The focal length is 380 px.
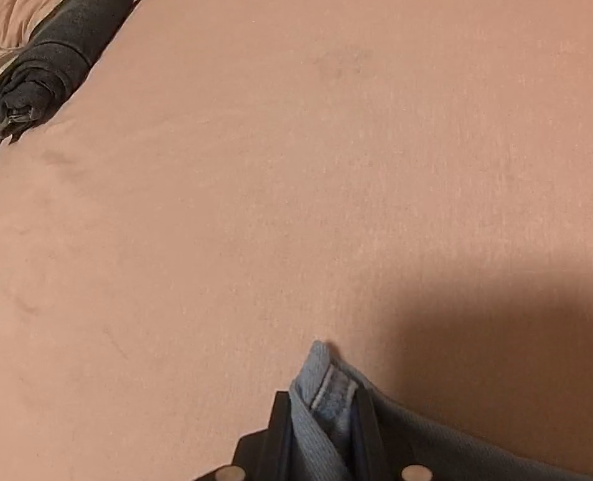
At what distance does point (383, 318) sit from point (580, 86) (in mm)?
115

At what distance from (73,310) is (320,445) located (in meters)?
0.15

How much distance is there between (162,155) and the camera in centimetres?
18.6

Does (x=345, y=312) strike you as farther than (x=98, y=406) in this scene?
No

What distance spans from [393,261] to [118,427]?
0.406ft

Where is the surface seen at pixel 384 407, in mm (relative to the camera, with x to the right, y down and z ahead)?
(23, 43, 91)

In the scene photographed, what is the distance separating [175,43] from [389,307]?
0.25 meters

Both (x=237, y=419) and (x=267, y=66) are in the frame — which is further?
(x=267, y=66)

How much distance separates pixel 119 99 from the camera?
24.9 cm

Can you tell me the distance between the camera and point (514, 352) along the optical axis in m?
0.09

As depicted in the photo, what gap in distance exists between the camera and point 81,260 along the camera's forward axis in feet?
0.61

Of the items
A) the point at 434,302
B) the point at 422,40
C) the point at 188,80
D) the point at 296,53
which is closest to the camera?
the point at 434,302

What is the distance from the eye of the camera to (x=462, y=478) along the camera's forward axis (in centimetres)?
7.3

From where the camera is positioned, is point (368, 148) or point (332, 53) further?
point (332, 53)

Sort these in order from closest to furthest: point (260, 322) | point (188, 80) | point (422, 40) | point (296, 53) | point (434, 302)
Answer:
point (434, 302) < point (260, 322) < point (422, 40) < point (296, 53) < point (188, 80)

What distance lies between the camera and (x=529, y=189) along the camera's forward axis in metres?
0.10

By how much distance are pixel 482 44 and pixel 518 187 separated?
73mm

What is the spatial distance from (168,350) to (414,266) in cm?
9.2

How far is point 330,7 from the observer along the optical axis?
0.18m

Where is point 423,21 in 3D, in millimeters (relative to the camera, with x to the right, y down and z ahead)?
(55, -104, 151)

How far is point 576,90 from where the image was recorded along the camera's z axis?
106 millimetres

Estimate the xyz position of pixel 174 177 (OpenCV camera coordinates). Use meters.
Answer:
(-0.057, -0.031, 0.173)

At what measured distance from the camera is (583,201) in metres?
0.09
